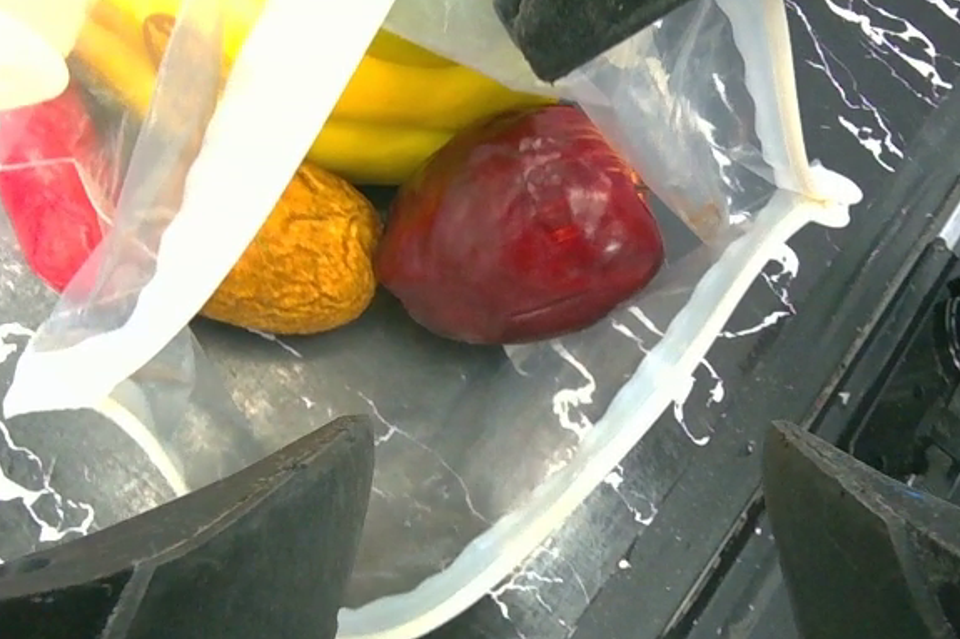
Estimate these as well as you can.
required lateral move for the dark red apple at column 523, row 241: left
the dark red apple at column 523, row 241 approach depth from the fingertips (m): 0.059
